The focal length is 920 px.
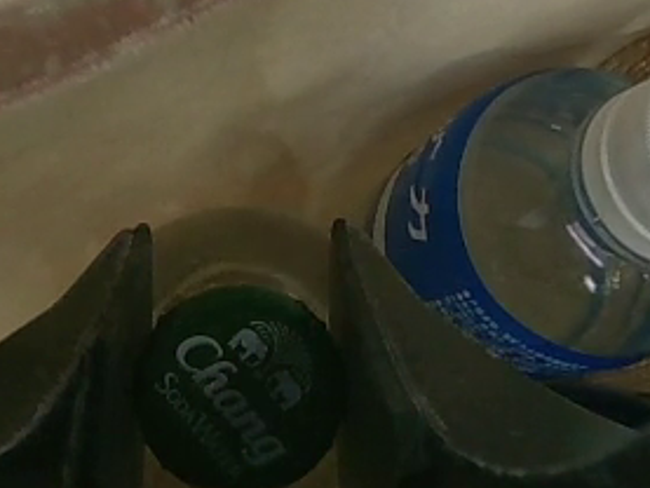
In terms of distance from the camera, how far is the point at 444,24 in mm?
155

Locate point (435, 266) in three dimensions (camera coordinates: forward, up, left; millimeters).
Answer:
(191, -4, -22)

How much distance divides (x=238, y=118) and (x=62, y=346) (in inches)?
3.32

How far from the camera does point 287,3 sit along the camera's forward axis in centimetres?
12.5

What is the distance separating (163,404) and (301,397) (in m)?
0.018

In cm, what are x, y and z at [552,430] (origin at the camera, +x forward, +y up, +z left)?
(7.5, -1.4, -1.8)

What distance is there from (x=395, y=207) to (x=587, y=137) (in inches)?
2.34

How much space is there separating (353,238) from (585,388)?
0.081 meters

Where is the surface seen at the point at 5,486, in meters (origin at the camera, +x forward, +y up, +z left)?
(0.063, -0.016, 0.022)

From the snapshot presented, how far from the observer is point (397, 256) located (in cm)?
20.6

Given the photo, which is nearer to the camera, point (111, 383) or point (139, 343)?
point (111, 383)

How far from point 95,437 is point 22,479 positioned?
0.029 m

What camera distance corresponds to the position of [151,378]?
0.389 ft

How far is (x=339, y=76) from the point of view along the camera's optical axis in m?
0.167

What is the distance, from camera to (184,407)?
118 millimetres

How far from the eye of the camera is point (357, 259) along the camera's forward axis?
0.128m

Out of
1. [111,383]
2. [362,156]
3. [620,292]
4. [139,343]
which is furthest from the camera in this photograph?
[362,156]

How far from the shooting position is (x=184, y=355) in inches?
4.65

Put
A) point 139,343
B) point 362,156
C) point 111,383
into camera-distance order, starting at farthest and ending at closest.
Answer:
1. point 362,156
2. point 139,343
3. point 111,383

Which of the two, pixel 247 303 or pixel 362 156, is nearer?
pixel 247 303

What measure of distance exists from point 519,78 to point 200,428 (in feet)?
0.339

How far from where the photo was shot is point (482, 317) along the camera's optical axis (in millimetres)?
184

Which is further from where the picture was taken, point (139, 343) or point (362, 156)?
point (362, 156)
